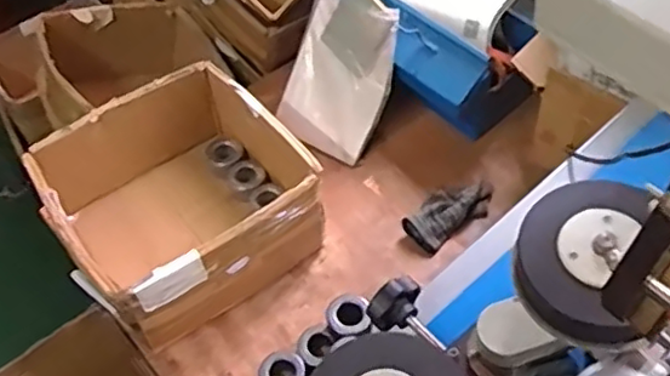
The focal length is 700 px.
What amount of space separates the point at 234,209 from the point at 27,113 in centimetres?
69.0

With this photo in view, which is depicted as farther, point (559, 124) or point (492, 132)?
point (492, 132)

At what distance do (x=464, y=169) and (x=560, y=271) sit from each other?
0.695 m

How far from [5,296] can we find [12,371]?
4.273 ft

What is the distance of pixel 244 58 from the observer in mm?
1437

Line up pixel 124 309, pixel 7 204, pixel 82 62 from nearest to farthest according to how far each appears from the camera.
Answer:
pixel 124 309 < pixel 82 62 < pixel 7 204

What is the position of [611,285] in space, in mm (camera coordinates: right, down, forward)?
(184, 65, 468)

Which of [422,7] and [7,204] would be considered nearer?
[422,7]

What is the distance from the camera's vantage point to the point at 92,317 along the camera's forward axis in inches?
41.07

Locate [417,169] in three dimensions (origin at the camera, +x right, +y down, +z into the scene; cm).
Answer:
(14.6, -3.3, 124.5)

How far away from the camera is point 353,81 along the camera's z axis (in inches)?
47.02

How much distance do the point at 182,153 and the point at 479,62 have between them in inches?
20.16

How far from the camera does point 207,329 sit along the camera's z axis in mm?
1014

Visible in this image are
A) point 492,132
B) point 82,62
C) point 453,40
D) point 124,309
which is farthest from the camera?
point 82,62

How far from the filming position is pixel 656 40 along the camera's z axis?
23.8cm

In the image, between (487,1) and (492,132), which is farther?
(492,132)

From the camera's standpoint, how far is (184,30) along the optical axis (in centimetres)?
157.3

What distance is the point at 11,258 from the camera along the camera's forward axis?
2.137m

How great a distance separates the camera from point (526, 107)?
1239 mm

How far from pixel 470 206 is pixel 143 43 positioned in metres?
0.850

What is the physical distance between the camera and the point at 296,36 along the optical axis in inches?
50.50

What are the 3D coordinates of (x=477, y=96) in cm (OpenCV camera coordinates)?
(22.3, -14.3, 109.5)

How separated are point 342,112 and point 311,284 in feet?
1.066
